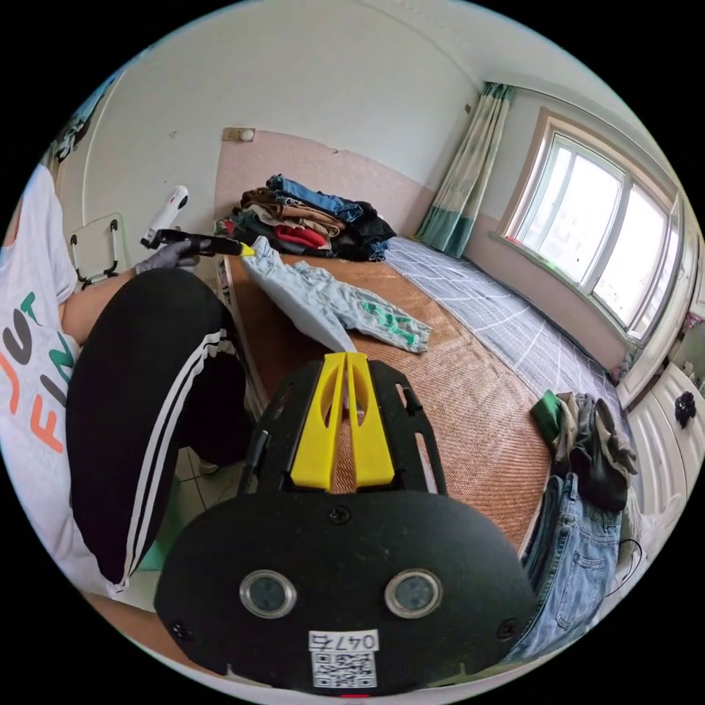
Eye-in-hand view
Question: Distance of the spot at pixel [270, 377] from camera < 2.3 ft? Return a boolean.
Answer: True

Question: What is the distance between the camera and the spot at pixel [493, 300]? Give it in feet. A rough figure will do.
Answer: 4 ft.

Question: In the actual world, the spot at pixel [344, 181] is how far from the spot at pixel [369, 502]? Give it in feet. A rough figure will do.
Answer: 7 ft.

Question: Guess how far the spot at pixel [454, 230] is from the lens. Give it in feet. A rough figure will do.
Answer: 6 ft.

